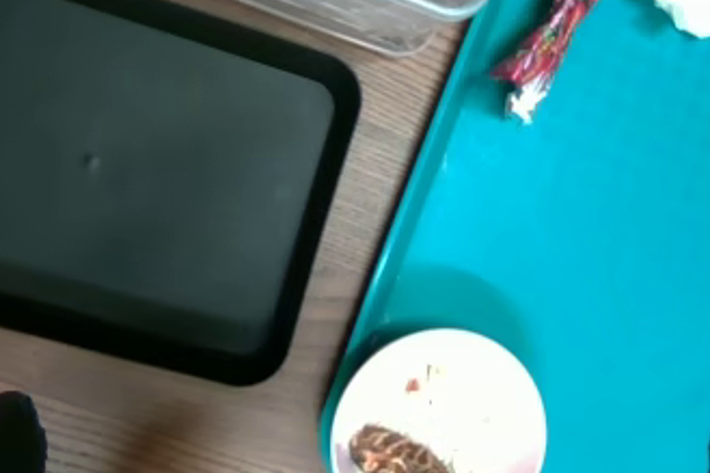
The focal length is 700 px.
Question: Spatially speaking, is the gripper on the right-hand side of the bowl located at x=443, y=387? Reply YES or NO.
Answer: NO

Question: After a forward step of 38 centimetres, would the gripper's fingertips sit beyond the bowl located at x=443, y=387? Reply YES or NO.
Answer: YES

